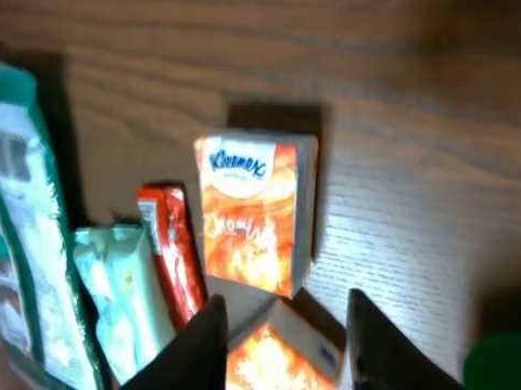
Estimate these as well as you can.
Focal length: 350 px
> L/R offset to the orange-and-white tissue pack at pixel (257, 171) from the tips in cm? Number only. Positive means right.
-1.0
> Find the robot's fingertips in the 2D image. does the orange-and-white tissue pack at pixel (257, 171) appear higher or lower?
higher
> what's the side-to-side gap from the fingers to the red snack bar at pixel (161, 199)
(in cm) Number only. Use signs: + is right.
-7.0
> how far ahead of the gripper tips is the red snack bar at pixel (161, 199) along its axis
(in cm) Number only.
11.3
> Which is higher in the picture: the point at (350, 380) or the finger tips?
the finger tips
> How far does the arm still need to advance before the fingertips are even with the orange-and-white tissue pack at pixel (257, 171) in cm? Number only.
7.0
